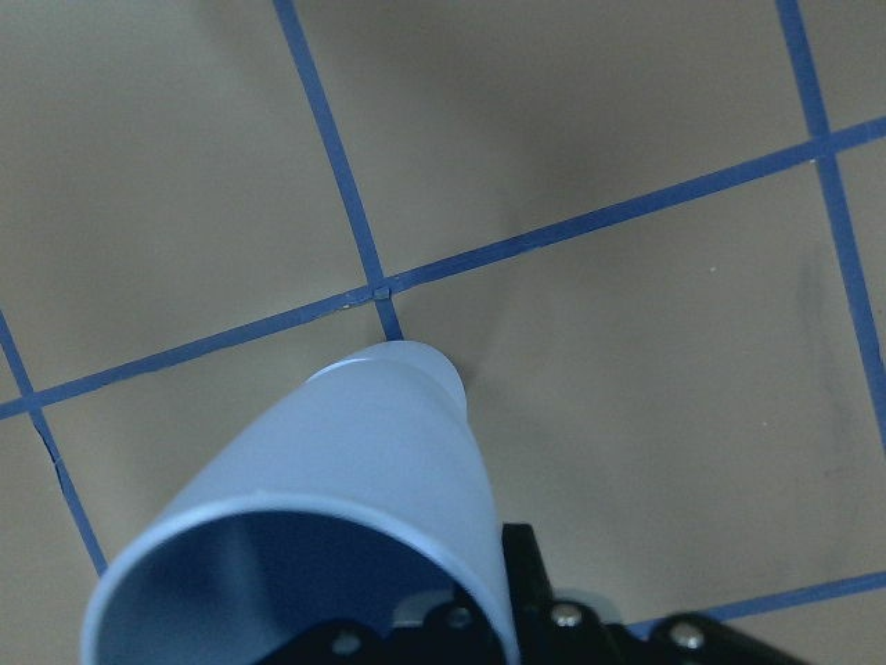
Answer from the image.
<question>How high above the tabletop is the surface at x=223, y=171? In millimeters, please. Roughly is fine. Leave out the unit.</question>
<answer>0</answer>
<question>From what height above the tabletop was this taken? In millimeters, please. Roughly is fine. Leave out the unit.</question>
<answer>358</answer>
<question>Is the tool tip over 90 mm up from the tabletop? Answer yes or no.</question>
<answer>yes</answer>
